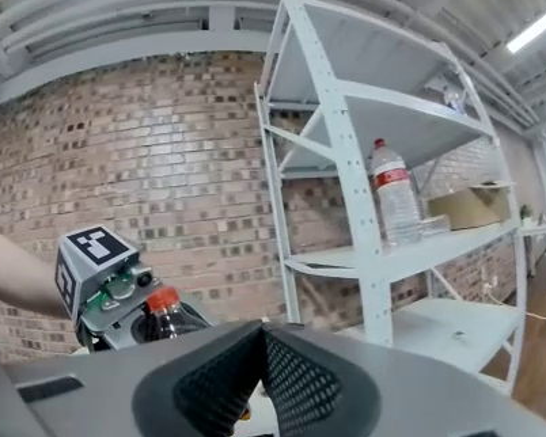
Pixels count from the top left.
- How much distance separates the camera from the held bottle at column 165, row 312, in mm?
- It's about 164 millimetres away.
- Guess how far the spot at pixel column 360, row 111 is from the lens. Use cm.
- 51.1 centimetres or so.
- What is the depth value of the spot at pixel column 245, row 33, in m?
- The camera is 1.155 metres from the spot at pixel column 245, row 33.
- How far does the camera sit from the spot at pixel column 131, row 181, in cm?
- The spot at pixel column 131, row 181 sits about 87.0 centimetres away.
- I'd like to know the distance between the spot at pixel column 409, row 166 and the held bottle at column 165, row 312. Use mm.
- roughly 1410 millimetres
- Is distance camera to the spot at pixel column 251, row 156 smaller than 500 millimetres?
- No.
